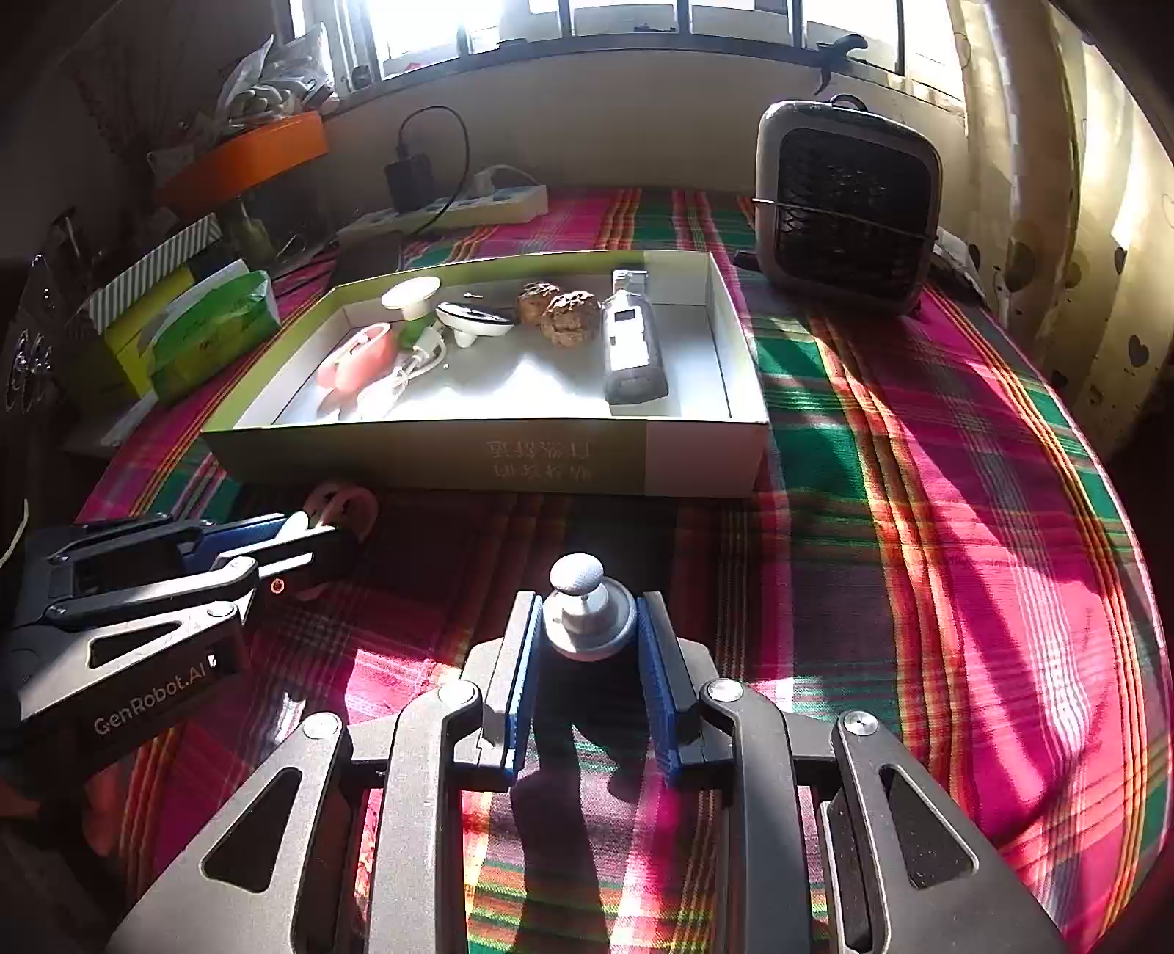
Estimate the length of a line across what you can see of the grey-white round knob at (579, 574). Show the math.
Actual size ≈ 1.3 cm
Opposite edges: (549, 574), (603, 574)
Apparent size = 603 - 549 = 54 px
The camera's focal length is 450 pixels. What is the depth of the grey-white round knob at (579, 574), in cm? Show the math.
Distance from the camera = focal length · actual size / apparent size = 450 · 1.3 / 54 = 10.8 cm
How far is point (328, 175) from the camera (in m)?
0.47
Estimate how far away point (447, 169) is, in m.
0.48
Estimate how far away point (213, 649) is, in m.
0.07
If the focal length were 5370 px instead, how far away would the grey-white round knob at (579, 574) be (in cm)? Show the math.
Distance from the camera = focal length · actual size / apparent size = 5370 · 1.3 / 54 = 129.3 cm
